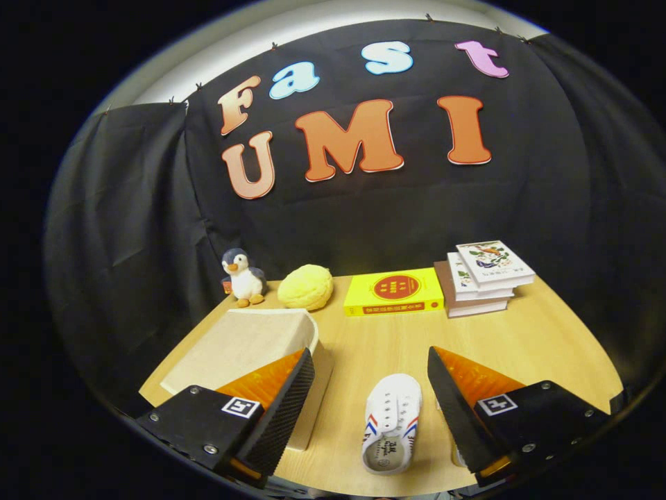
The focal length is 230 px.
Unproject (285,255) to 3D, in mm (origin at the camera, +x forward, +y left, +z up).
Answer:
(1040, 221, -30)

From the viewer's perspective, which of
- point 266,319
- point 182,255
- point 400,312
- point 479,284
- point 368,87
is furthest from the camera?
point 182,255

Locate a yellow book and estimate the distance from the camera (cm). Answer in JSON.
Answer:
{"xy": [394, 292], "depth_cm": 58.6}

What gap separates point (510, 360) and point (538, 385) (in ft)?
1.238

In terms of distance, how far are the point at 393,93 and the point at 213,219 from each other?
1.049 meters

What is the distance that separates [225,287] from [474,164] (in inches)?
40.84

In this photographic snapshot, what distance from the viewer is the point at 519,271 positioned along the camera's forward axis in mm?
413

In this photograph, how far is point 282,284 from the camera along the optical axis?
0.659 meters

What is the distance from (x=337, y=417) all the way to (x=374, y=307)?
330 millimetres

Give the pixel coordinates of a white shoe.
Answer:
(393,423)

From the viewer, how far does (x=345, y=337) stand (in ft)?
1.659

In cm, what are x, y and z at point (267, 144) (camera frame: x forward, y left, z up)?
(84.5, 29.5, 50.5)

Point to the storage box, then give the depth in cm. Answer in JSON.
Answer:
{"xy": [245, 347], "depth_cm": 30.6}

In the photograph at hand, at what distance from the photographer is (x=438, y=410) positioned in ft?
0.805

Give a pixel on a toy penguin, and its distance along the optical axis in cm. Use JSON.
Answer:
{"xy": [243, 276], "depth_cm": 77.1}

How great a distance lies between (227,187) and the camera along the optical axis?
0.999 metres

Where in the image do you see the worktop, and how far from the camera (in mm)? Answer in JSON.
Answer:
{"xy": [529, 340], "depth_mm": 303}

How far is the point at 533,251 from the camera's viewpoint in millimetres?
632

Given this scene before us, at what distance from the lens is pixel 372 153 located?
73.1cm

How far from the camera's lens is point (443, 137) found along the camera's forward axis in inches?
24.68

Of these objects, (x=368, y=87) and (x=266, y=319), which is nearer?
(x=266, y=319)

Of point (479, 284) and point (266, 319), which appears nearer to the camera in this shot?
point (266, 319)
